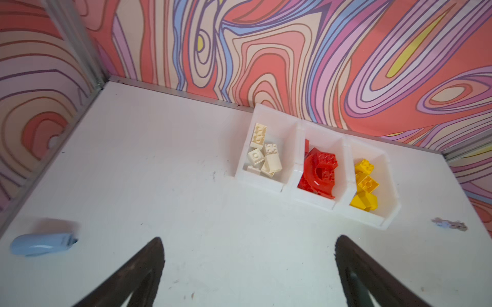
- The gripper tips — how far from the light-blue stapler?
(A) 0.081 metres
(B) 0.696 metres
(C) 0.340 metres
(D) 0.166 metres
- C
